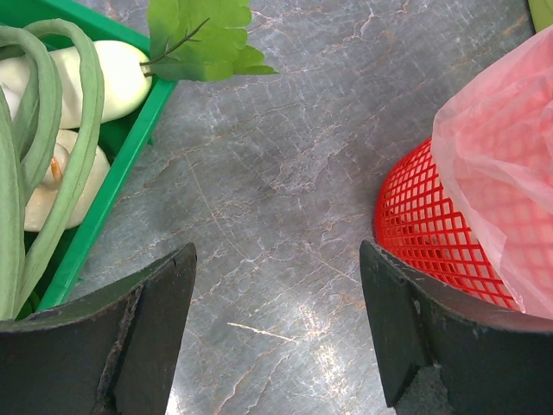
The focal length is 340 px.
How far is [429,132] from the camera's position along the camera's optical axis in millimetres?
389

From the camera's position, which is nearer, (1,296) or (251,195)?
(1,296)

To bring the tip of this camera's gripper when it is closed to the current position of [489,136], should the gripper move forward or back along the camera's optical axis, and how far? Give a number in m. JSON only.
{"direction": "forward", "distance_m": 0.024}

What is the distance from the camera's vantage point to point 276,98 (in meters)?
0.343

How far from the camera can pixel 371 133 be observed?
0.367 metres

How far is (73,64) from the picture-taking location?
0.743 feet

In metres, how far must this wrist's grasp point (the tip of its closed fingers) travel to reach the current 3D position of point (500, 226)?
0.104

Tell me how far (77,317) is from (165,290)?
0.040 m

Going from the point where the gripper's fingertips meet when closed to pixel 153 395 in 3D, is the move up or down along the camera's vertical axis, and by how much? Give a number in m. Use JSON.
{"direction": "down", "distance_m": 0.036}

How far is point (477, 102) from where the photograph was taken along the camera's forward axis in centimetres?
19.7

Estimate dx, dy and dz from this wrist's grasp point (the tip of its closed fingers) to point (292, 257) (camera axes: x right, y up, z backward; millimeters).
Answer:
(12, -27, -173)

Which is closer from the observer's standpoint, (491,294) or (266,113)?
(491,294)

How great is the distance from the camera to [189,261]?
5.49 inches

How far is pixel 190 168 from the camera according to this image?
1.015 ft

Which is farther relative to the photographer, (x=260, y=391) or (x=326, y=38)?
(x=326, y=38)

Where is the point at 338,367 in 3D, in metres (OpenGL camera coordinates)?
(0.053, -0.151, -0.318)

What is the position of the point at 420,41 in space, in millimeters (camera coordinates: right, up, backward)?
(168, 201, -407)

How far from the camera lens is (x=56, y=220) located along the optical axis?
0.630 ft

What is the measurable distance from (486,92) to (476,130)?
0.109 feet

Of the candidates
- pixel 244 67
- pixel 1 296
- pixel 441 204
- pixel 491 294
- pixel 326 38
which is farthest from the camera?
pixel 326 38

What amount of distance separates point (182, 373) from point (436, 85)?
41.1 centimetres

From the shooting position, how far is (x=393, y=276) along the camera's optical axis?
10.5 cm

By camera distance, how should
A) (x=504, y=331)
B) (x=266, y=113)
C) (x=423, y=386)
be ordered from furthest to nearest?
(x=266, y=113) → (x=423, y=386) → (x=504, y=331)

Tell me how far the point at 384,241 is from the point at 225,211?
0.154m

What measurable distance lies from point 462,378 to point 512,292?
105 millimetres

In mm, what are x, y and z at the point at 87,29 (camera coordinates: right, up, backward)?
(-143, 132, -247)

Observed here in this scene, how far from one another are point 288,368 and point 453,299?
25.6 centimetres
